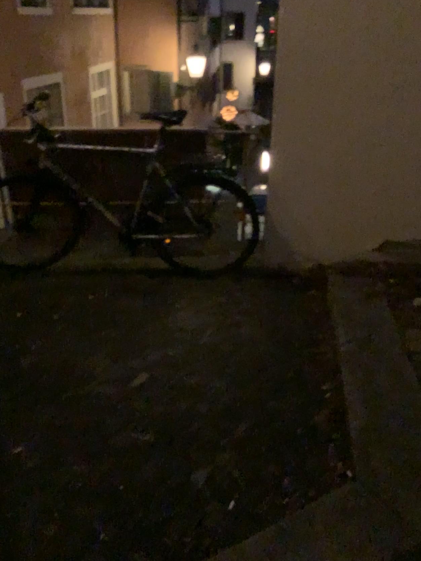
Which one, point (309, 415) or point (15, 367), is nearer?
point (309, 415)

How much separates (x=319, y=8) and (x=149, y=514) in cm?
256

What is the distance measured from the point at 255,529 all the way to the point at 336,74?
2.35 m

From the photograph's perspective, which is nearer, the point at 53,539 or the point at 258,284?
the point at 53,539

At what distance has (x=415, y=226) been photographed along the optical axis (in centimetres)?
329

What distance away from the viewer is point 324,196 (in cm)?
329

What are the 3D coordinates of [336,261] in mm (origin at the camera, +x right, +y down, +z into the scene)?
(803, -119, 3448)

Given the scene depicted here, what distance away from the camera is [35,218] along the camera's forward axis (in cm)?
351

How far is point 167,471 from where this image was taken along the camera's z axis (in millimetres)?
2031

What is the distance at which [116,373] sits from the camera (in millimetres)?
2584

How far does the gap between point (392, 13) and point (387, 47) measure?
16 cm

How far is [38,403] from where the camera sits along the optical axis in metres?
2.38

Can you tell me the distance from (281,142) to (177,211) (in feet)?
2.50

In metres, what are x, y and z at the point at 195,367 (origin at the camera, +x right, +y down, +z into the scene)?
(-0.07, 0.42, 2.63)

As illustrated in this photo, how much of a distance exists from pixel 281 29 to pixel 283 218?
109 centimetres

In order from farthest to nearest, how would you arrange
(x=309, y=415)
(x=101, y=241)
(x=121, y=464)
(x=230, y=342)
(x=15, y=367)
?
(x=101, y=241), (x=230, y=342), (x=15, y=367), (x=309, y=415), (x=121, y=464)

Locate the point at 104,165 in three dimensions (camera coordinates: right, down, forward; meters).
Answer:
(-0.66, -0.71, 3.36)

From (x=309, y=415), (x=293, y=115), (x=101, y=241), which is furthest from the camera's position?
(x=101, y=241)

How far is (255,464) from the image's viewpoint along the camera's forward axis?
206 centimetres

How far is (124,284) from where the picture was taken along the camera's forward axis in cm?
343

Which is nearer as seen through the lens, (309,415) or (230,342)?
(309,415)

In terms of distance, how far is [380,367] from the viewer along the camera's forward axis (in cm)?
242

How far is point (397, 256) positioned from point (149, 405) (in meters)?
1.89
